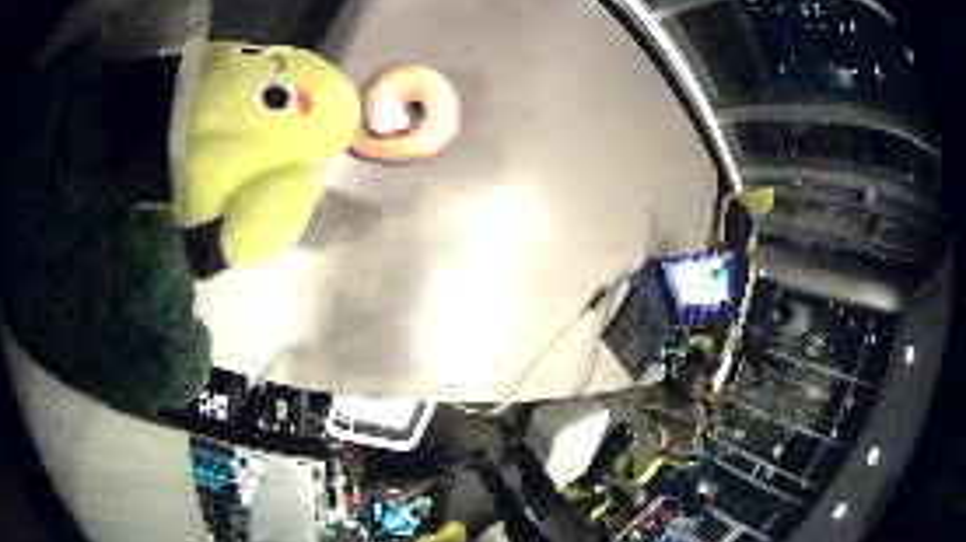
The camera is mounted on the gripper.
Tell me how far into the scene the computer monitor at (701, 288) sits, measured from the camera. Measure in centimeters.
58.6
